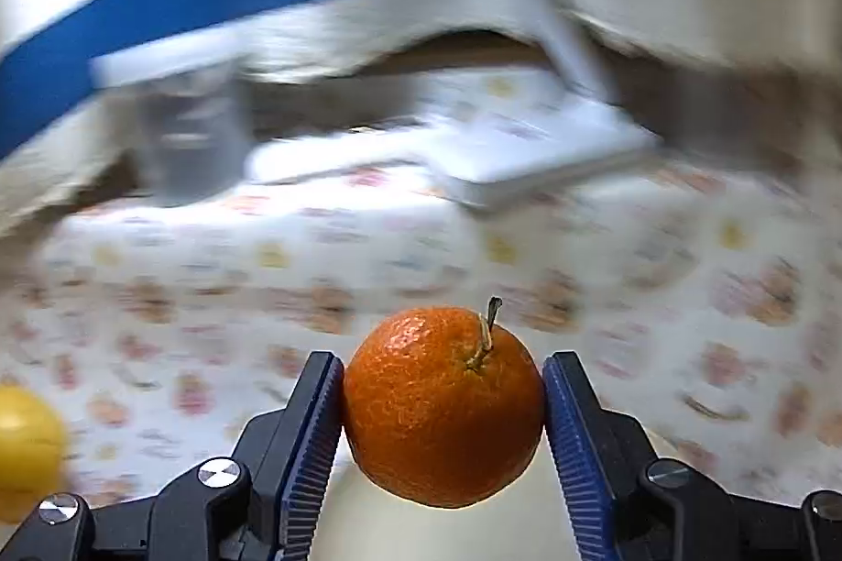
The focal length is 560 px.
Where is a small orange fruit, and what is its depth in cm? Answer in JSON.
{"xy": [441, 389], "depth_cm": 10.5}
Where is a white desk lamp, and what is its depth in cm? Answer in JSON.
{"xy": [486, 161], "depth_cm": 29.2}
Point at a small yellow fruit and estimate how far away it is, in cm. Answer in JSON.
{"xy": [13, 439], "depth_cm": 22.2}
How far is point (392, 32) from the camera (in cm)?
34.9
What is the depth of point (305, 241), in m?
0.313
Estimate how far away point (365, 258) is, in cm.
31.2
